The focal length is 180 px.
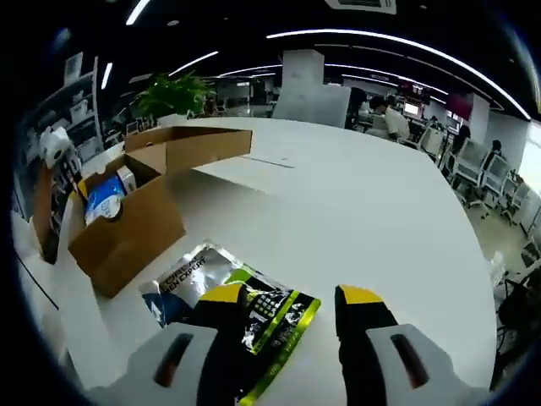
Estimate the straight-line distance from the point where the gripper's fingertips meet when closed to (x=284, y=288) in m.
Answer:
0.04

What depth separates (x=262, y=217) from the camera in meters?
0.25

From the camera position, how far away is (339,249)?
206 millimetres

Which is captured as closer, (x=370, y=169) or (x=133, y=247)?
(x=133, y=247)

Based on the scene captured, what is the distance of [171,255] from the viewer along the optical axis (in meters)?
0.19

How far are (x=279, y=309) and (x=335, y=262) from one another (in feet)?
0.28

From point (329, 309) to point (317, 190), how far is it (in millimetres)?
213

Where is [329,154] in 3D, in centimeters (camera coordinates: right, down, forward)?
(13.2, -15.0, 48.3)

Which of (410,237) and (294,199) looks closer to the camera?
(410,237)

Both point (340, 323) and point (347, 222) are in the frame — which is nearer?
point (340, 323)

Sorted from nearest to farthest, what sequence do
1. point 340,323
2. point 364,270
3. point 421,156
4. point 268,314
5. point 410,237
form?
point 340,323 → point 268,314 → point 364,270 → point 410,237 → point 421,156

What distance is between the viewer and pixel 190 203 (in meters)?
0.28

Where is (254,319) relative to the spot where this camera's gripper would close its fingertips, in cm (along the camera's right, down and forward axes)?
(-3.7, 4.3, 0.4)

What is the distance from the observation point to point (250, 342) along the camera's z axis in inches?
4.47

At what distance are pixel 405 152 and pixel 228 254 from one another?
0.74 m

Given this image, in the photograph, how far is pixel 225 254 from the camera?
0.20 meters

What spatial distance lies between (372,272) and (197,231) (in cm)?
23.2

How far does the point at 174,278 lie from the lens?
161 mm

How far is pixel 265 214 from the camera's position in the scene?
26.0cm

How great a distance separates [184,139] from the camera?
6.85 inches

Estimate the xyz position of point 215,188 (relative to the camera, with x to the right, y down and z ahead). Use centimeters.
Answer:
(-13.1, -3.6, 32.2)

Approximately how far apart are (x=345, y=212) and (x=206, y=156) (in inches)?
8.56

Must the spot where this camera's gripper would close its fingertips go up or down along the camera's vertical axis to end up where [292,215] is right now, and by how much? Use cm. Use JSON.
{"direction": "up", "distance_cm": 4.3}

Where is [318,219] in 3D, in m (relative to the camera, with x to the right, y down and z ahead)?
(0.050, 0.018, 0.251)

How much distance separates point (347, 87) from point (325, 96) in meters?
0.15

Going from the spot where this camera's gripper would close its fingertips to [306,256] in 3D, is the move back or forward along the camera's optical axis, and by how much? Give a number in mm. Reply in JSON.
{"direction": "forward", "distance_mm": 70}

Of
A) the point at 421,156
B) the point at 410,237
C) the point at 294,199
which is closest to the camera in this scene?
the point at 410,237
